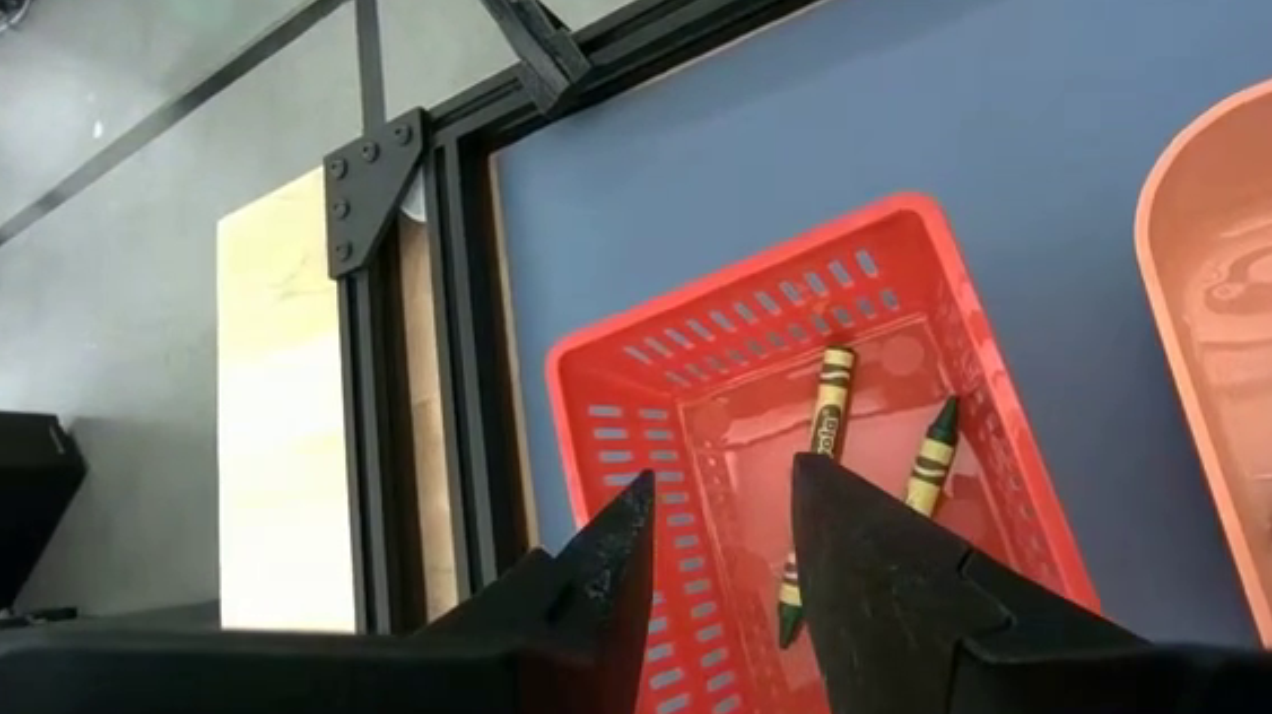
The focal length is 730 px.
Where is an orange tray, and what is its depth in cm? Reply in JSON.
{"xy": [1246, 209], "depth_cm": 17.6}
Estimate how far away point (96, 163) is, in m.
2.336
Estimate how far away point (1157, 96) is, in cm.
20.1
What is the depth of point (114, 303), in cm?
216.1
